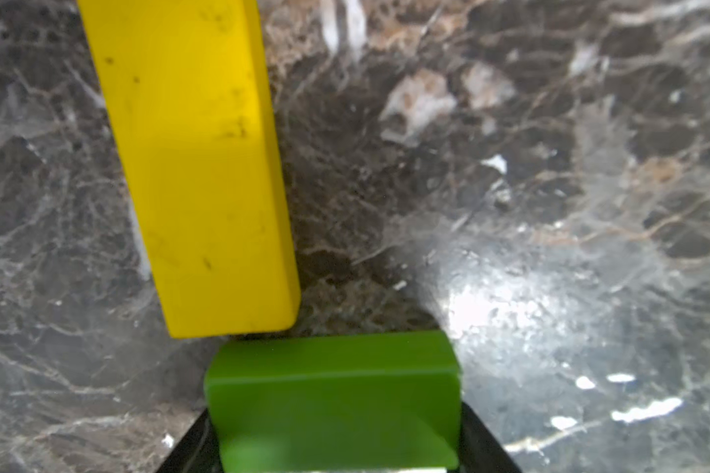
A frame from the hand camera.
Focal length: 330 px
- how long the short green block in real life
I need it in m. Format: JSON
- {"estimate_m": 0.058}
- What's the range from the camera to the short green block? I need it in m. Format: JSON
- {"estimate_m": 0.076}
